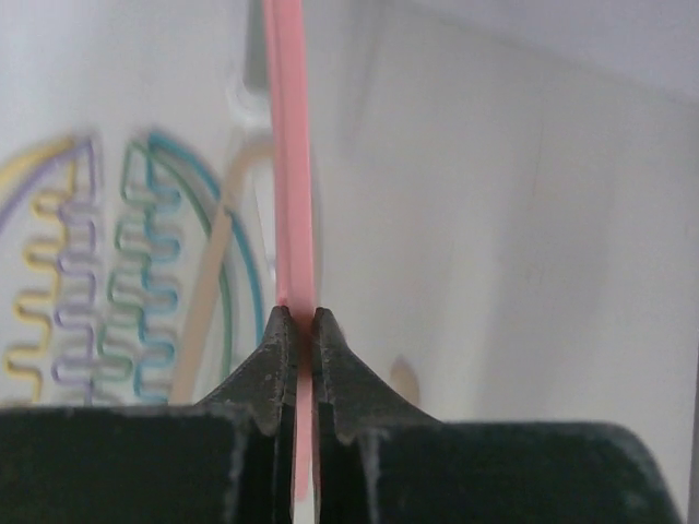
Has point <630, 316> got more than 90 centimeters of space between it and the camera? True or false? False.
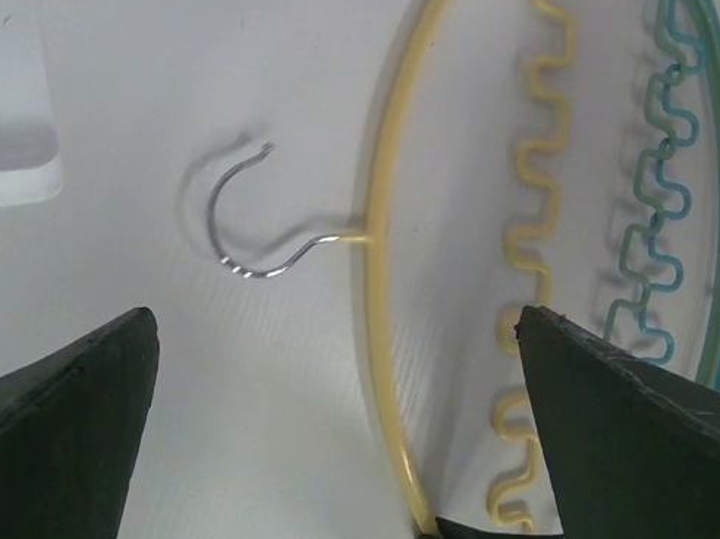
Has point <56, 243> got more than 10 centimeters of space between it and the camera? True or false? True.
